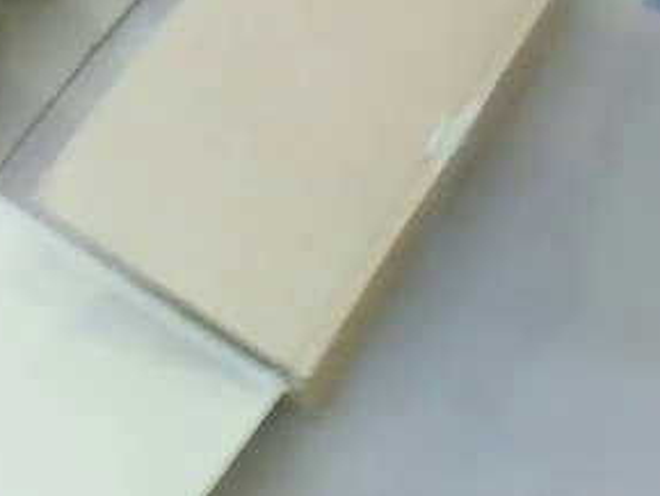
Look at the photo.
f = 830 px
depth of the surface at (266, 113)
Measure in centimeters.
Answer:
Roughly 32.1 cm.
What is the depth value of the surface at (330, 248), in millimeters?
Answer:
I'd say 319 mm.
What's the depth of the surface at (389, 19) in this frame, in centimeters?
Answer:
33.7 cm.
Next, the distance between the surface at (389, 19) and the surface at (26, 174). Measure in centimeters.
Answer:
It comes to 23.6 cm.
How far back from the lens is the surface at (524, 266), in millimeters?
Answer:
It's roughly 425 mm from the lens.
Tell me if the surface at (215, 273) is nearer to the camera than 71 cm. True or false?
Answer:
True
